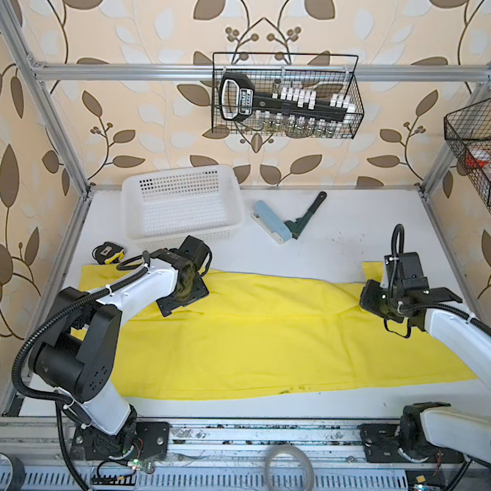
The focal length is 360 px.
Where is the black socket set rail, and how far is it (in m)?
(239, 99), 0.866 m
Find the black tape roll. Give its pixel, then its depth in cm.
(17, 479), 72.2 cm
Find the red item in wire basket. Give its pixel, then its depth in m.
(480, 158), 0.824 m
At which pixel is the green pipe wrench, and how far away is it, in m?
(297, 226), 1.109 m
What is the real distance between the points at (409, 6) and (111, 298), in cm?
89.7
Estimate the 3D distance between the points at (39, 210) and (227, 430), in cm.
76.0
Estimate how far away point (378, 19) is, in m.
0.853
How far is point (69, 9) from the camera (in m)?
0.841
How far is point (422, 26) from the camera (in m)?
0.859
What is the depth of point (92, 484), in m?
0.722
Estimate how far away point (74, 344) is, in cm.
48.8
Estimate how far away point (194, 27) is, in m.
0.858
